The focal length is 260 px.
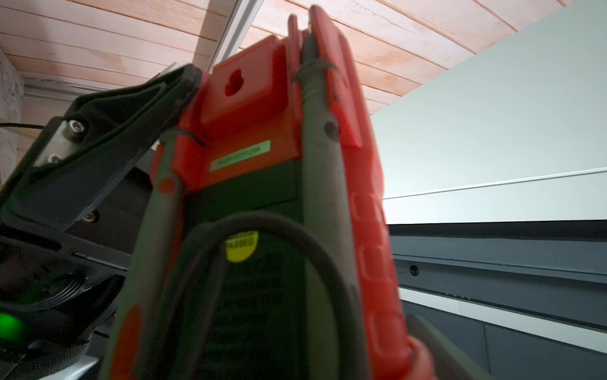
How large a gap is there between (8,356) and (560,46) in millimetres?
916

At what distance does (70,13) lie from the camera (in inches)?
14.74

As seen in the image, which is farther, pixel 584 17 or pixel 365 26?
pixel 584 17

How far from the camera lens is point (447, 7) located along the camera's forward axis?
1.602 feet

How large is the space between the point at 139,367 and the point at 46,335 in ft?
0.57

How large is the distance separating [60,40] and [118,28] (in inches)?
4.61

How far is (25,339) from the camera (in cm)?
15.0

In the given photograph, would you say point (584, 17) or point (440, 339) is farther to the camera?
point (584, 17)

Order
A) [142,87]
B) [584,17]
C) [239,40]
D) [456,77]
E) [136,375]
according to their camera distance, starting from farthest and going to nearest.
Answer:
1. [456,77]
2. [584,17]
3. [239,40]
4. [142,87]
5. [136,375]

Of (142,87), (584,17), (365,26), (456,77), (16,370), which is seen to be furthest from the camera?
(456,77)

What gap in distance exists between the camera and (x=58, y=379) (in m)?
0.16

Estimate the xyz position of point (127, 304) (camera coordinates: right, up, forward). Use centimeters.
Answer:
(-4.5, -2.7, 6.2)

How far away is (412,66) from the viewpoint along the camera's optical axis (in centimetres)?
65.0

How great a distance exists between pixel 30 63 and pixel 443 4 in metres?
0.80

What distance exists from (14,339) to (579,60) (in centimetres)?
93.6

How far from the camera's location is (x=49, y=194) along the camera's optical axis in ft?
0.29

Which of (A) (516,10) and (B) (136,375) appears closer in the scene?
(B) (136,375)

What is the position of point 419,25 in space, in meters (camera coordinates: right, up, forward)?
(0.226, 0.304, 0.523)

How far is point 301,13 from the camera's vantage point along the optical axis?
0.44m

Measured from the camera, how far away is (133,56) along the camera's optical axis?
0.49m

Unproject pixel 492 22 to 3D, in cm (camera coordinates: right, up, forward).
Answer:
(37.7, 31.8, 54.7)

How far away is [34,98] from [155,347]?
769 millimetres

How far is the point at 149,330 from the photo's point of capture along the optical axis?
6.1cm
